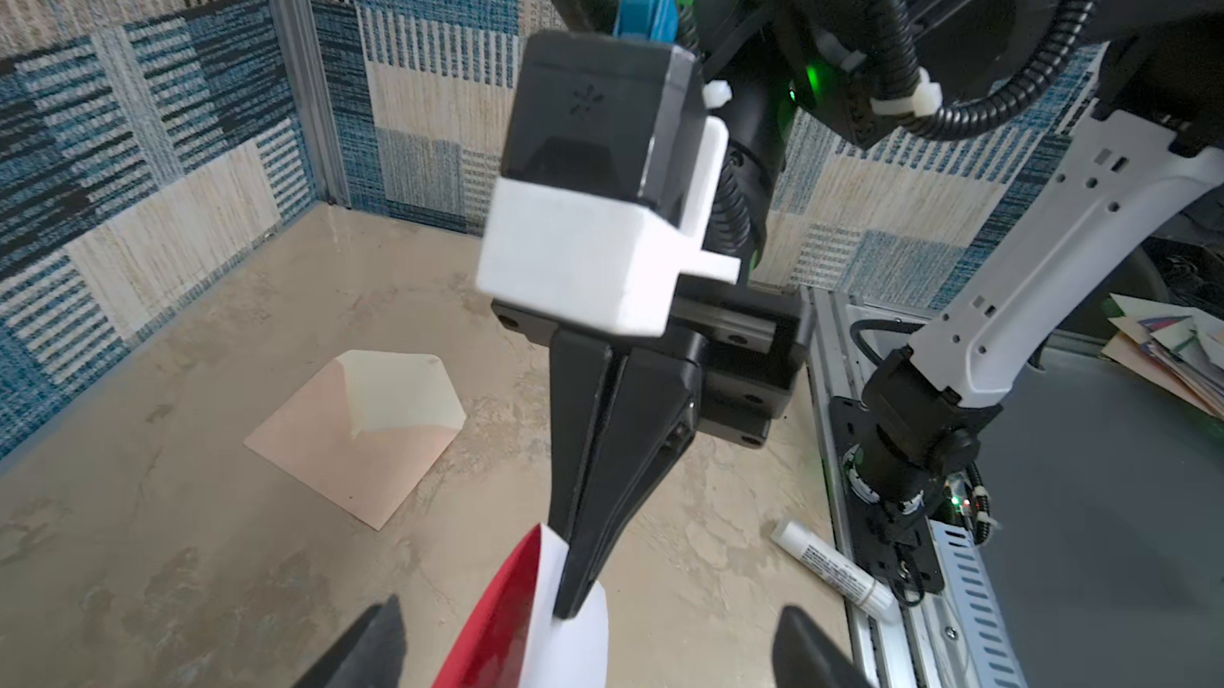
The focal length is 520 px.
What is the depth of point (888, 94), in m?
0.173
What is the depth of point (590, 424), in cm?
15.5
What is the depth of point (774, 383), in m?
0.164
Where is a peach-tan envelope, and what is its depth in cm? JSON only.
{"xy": [361, 441], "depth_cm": 48.9}
